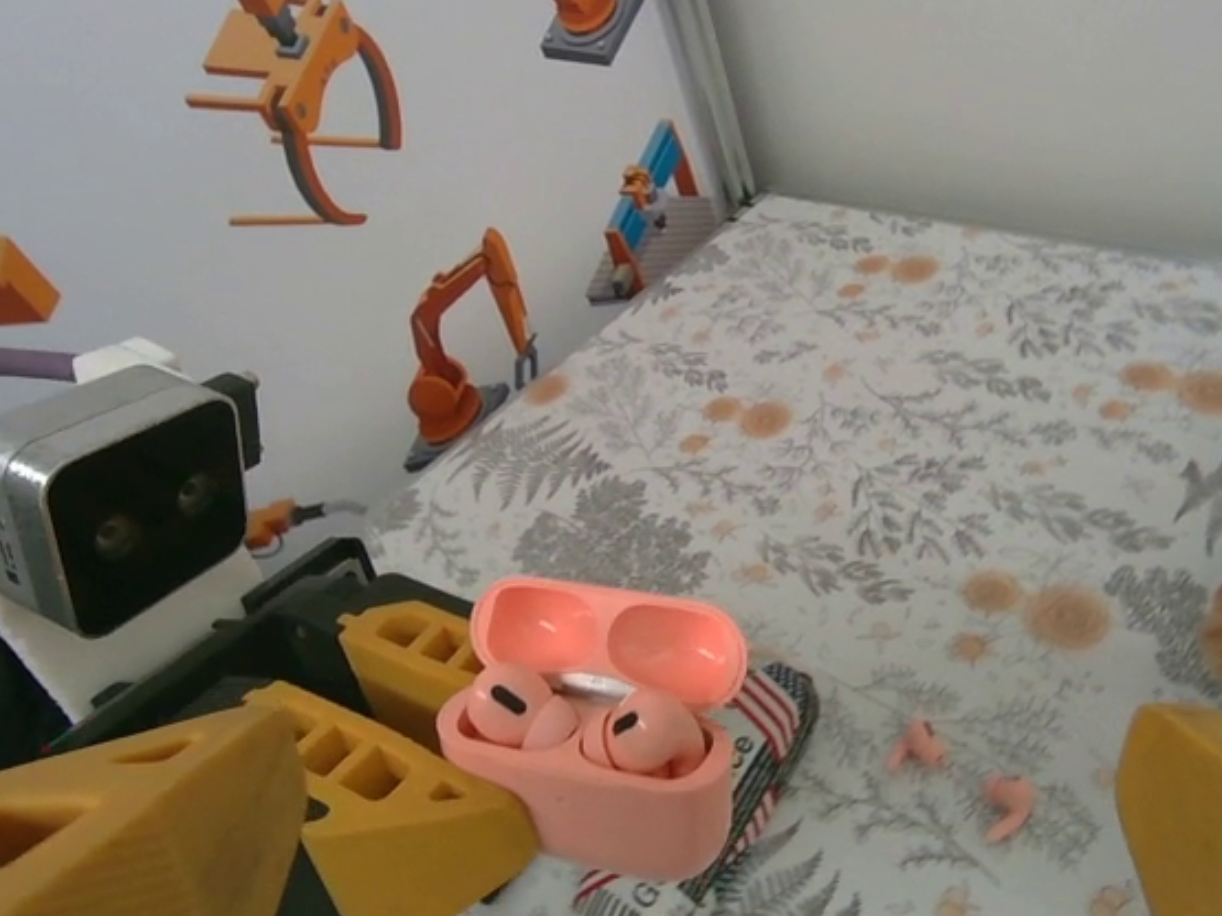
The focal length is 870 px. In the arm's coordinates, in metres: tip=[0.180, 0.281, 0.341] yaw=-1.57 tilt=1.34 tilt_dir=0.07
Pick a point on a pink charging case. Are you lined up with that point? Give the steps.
Pink charging case: pixel (650, 829)
Where the gripper would land if lowered straight down: below the picture
Offset right in the picture ≈ -0.031 m
Offset up in the picture ≈ 0.025 m
Picture right, in the arm's axes = (cos(yaw), sin(yaw)) = (cos(-1.57), sin(-1.57)) = (0.001, -1.000)
Picture up, in the arm's axes = (-sin(yaw), cos(yaw)) = (1.000, 0.001)
Move = offset right × picture right + offset up × picture up = -0.031 × (0.001, -1.000) + 0.025 × (1.000, 0.001) = (0.025, 0.031) m
Goal = tip + move = (0.180, 0.281) + (0.025, 0.031) = (0.205, 0.312) m
Length of the move = √(0.025² + 0.031²) = 0.040 m
Lined up (within 0.02 m)? 0.040 ≥ 0.02, so no
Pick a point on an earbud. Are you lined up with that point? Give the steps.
Earbud: pixel (514, 707)
Where the gripper would land if lowered straight down: below the picture
Offset right in the picture ≈ -0.053 m
Offset up in the picture ≈ 0.044 m
Picture right, in the arm's axes = (cos(yaw), sin(yaw)) = (cos(-1.57), sin(-1.57)) = (0.001, -1.000)
Picture up, in the arm's axes = (-sin(yaw), cos(yaw)) = (1.000, 0.001)
Move = offset right × picture right + offset up × picture up = -0.053 × (0.001, -1.000) + 0.044 × (1.000, 0.001) = (0.044, 0.053) m
Goal = tip + move = (0.180, 0.281) + (0.044, 0.053) = (0.224, 0.334) m
Length of the move = √(0.044² + 0.053²) = 0.069 m
Lined up (within 0.02 m)? 0.069 ≥ 0.02, so no
